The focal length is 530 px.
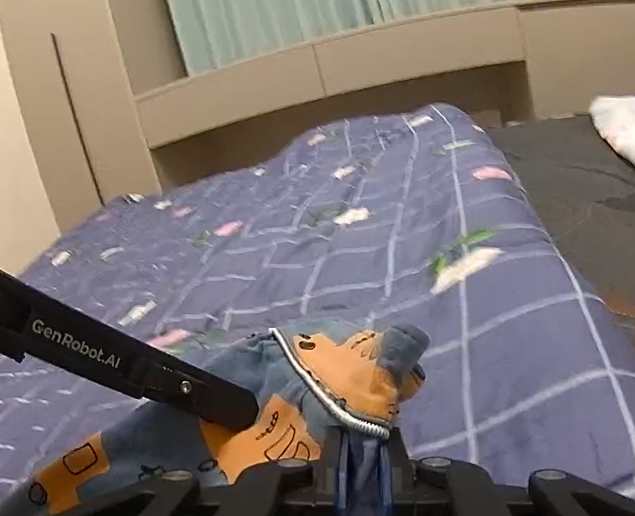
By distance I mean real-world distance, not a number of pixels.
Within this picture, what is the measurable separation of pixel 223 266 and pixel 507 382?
0.354 m

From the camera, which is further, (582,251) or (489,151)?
(489,151)

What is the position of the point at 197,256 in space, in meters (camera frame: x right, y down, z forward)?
(-0.156, -0.004, 0.673)

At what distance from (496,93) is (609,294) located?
1516 mm

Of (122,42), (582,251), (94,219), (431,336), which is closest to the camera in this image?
(431,336)

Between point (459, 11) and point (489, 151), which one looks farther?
point (459, 11)

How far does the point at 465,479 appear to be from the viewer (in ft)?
0.292

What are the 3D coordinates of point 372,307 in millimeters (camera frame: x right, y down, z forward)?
(38, 35, 369)

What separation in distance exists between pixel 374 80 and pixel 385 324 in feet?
4.821

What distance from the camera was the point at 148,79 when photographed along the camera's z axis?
1920mm

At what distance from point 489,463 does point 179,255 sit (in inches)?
22.92

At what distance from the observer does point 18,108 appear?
1.880 meters

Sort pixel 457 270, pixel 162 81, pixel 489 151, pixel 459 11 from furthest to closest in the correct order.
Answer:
pixel 162 81
pixel 459 11
pixel 489 151
pixel 457 270

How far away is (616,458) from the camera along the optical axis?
162 millimetres

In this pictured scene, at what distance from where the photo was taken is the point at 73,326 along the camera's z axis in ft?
0.492

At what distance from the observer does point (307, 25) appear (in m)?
2.044

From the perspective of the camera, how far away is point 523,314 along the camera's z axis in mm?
261

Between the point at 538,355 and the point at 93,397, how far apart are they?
29.6 centimetres

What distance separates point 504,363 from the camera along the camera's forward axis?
238 mm

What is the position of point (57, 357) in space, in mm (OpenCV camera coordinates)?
(-81, 29, 148)

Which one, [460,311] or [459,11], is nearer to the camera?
[460,311]

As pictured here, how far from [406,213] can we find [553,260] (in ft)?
0.765

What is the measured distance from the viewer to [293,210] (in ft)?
2.204
